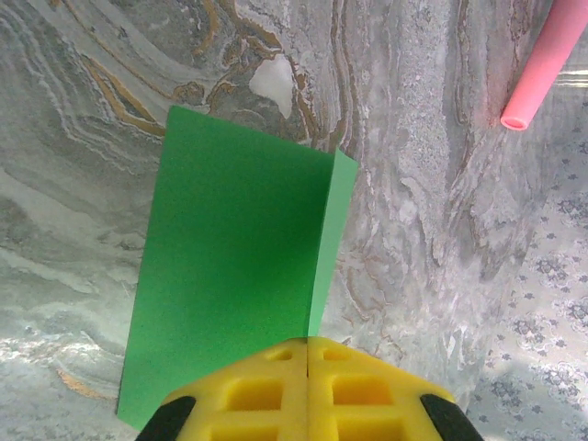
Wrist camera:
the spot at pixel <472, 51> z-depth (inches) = 9.2
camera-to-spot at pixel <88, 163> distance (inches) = 3.6
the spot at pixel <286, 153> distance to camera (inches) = 4.0
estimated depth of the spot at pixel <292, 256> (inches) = 4.1
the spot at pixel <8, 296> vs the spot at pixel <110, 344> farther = spot at pixel <110, 344>
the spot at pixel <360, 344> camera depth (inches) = 9.0
